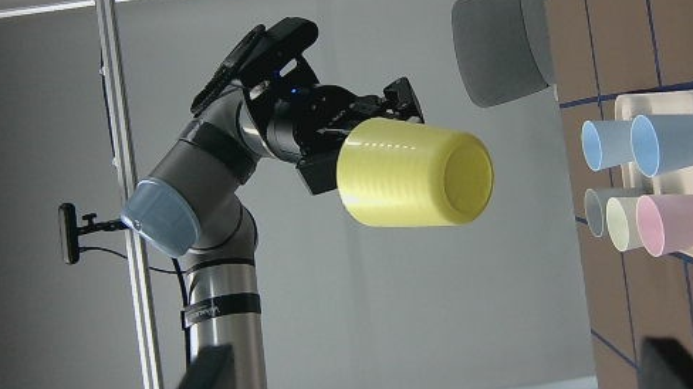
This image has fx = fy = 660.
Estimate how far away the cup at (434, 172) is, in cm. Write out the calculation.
Real span ≈ 12.6 cm
Opposite edges: (337, 172), (493, 172)
Span in pixels = 493 − 337 = 156 px
Distance from the camera = focal length × real span ÷ span in pixels = 660 × 12.6 ÷ 156 = 53.3 cm
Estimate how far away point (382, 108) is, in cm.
59.7
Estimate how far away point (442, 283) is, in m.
2.580
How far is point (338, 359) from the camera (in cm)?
254.6
